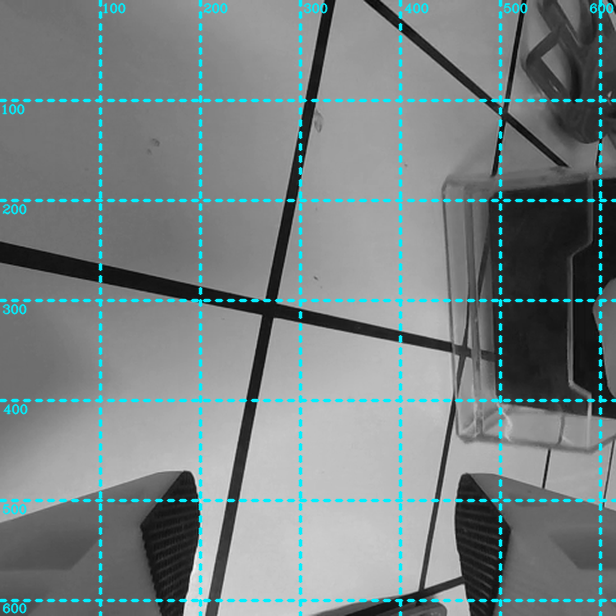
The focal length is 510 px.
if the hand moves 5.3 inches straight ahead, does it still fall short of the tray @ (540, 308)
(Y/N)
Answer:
N
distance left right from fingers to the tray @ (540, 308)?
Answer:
3 inches to the right
